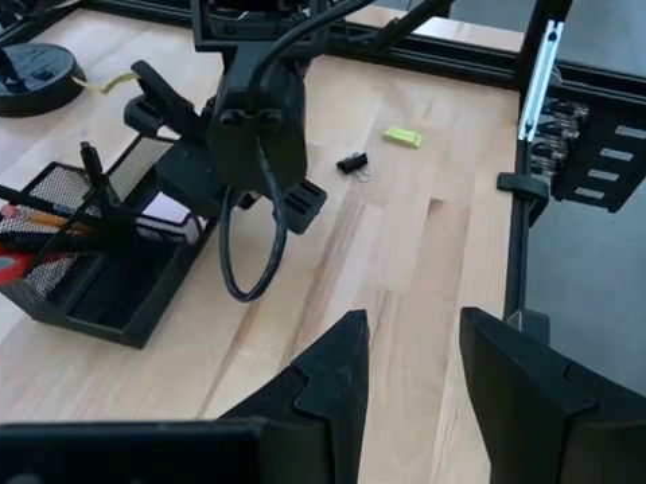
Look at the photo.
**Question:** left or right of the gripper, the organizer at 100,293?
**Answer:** Left.

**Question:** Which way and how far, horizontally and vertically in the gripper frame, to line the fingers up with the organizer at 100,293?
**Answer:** Left by 257 millimetres, down by 118 millimetres.

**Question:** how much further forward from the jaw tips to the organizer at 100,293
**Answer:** About 256 millimetres.

